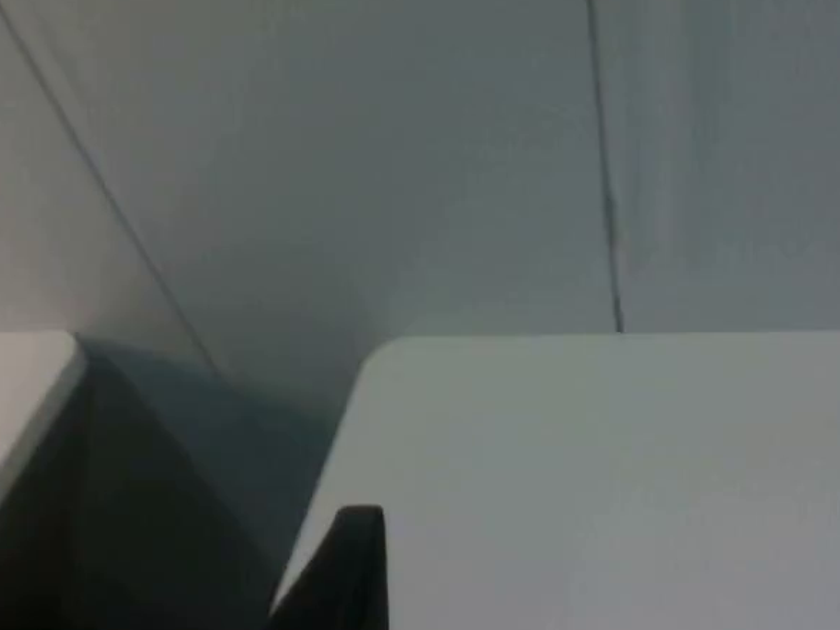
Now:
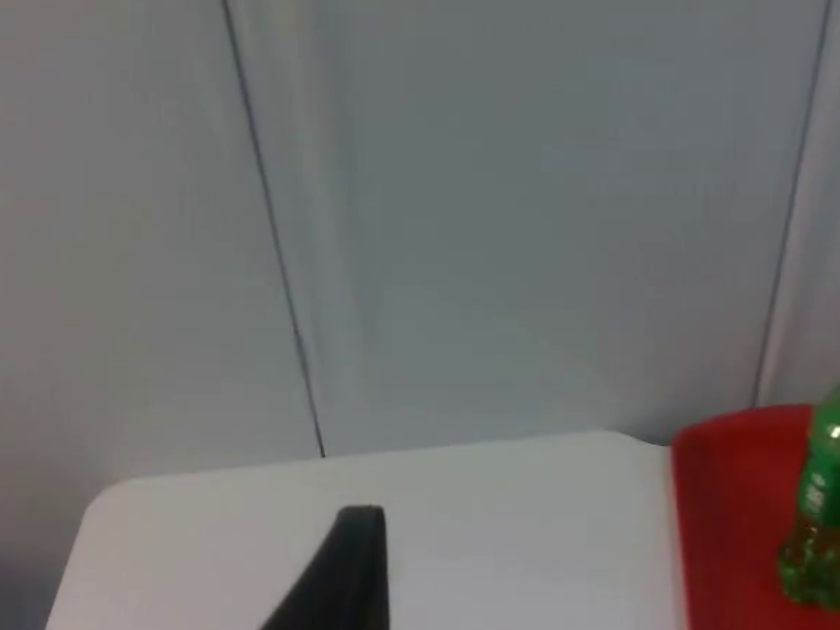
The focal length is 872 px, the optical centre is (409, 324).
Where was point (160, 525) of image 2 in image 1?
[434, 391]
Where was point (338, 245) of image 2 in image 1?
[672, 78]
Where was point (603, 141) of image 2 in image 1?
out of view
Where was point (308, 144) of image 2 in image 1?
out of view
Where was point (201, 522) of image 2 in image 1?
[477, 393]
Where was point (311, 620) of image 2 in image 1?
on the gripper
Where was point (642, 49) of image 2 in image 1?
out of view
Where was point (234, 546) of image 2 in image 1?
[513, 426]
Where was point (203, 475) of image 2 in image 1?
[480, 340]
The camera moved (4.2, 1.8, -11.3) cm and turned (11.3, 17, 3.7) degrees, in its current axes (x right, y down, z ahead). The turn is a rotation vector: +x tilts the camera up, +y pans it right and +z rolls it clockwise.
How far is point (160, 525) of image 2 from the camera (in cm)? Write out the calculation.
Match in image 1: (434, 391)
Lens distortion: small
Corrected for the turn = (434, 391) rotated by (-11.3, -17, -3.7) degrees = (175, 583)
Parallax in y = 583 - 525 = 58 px
Pixels from centre = 583 - 324 = 259 px
Depth = (focal length * move down - pixels from centre * move ahead) / parallax = (872 * 1.8 - 259 * (-11.3)) / 58 = (1569.6 - (-2926.7)) / 58 = 4496.3 / 58 = 77.5 cm
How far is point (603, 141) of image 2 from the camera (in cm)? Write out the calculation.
Match in image 1: out of view, so can't triangulate
Estimated depth ≈ 63.5 cm
